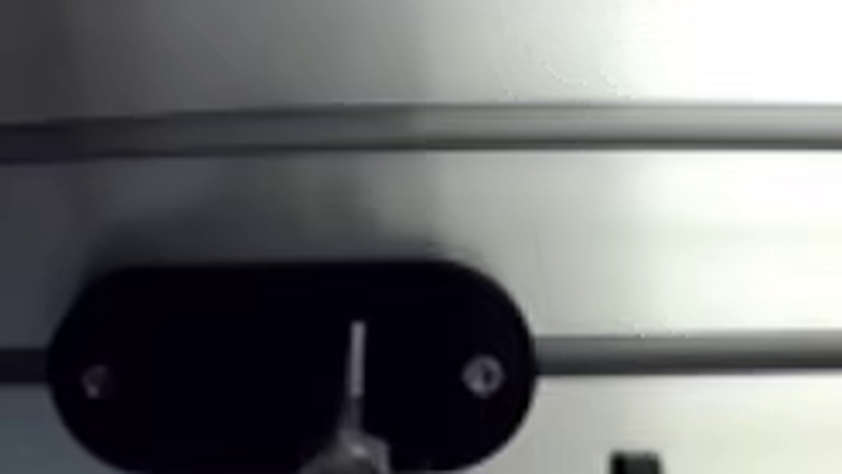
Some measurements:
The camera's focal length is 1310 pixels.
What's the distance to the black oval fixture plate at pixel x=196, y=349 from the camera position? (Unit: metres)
0.27m, roughly.
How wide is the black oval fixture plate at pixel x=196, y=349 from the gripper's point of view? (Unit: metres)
My estimate is 0.04m.
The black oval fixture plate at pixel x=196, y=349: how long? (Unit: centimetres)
My estimate is 10cm.
